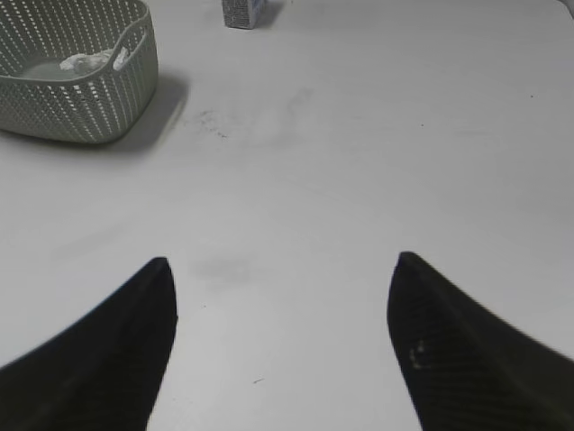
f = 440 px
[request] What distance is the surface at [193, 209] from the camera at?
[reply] I'd estimate 40.8 cm.
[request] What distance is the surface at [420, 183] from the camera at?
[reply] I'd estimate 41.3 cm.
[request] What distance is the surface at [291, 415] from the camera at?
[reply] I'd estimate 30.1 cm.
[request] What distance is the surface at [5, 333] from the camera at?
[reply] I'd estimate 34.5 cm.
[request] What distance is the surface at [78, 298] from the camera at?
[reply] I'd estimate 36.0 cm.
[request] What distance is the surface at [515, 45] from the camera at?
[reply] I'd estimate 53.1 cm.
